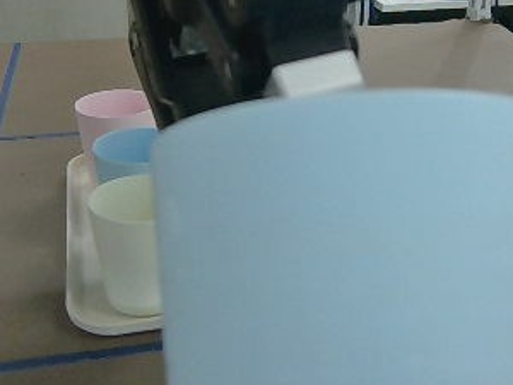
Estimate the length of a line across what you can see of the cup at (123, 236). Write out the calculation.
Physical span ≈ 10.2 cm
Endpoints: (119, 178), (129, 314)
Apparent span = √((129 − 119)² + (314 − 178)²) = 136 px
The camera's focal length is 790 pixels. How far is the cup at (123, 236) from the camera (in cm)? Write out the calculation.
Distance = focal length × physical span / apparent span = 790 × 10.2 / 136 = 59.2 cm
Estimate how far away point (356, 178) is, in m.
0.13
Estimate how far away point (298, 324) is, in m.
0.13
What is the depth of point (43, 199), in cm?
74.5
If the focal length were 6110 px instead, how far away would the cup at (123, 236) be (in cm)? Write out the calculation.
Distance = focal length × physical span / apparent span = 6110 × 10.2 / 136 = 458.2 cm
